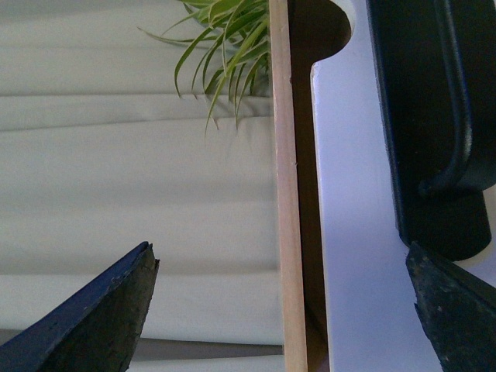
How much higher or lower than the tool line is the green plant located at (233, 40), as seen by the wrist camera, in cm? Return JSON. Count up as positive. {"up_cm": 3.0}
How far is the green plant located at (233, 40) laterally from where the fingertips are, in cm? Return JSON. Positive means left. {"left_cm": 3.1}
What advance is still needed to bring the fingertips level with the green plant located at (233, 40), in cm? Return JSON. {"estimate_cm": 43.7}
